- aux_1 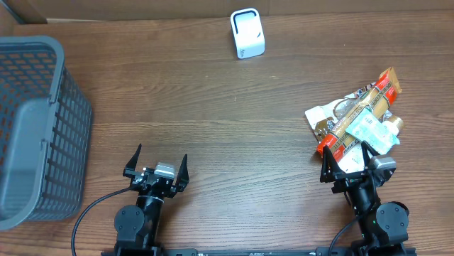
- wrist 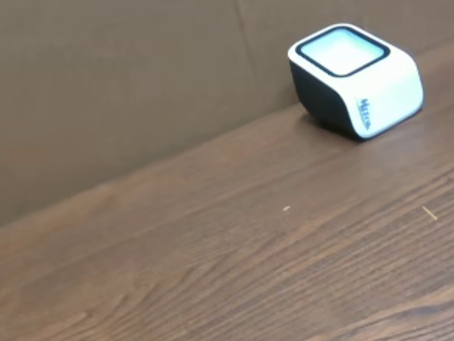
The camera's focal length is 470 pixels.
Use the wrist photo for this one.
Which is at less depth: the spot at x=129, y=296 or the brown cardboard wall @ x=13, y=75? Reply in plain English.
Closer: the spot at x=129, y=296
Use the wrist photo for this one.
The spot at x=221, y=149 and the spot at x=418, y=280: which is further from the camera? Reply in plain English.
That's the spot at x=221, y=149.
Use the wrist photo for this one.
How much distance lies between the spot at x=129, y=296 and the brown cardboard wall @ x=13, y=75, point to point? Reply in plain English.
I'd say 33.7cm.
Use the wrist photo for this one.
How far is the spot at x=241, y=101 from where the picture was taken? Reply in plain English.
Estimated at 63.7cm.
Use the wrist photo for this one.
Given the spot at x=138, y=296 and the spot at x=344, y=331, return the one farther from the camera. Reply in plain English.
The spot at x=138, y=296, I'd say.
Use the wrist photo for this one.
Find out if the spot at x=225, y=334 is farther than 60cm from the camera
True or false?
False
